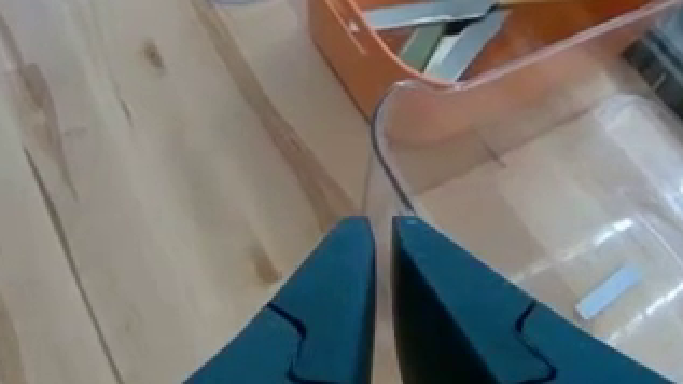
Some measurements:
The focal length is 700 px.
Question: Compute the depth of the point at [212, 305] in camera coordinates. Use a full sentence.
Answer: The point at [212, 305] is at a depth of 33.9 cm.

Question: From the camera's point of view, is the point at [673, 285] or the point at [115, 296] farther away? Use a full sentence.
Answer: In this photo, of the point at [115, 296] and the point at [673, 285], the more distant one is the point at [673, 285].

Question: Let me know the depth of the point at [24, 363]. Use a full sentence.
Answer: Measured from the camera, the point at [24, 363] is 31.3 cm away.

Question: How far is the point at [74, 22] from me, looking through this camera? Use a full sentence.
Answer: The distance from the camera to the point at [74, 22] is 40.6 cm.

Question: What distance separates the point at [54, 262] from the camera? Use a full sentence.
Answer: The estimated depth of the point at [54, 262] from the camera is 33.7 cm.

Question: How far is the point at [578, 113] from me, looking through this camera? Use a full sentence.
Answer: By my estimate, the point at [578, 113] is 43.2 cm from the camera.

Question: what is distance between the point at [24, 363] and the point at [578, 113]
Use a full sentence.
Answer: From the point at [24, 363] to the point at [578, 113] it is 33.2 cm.

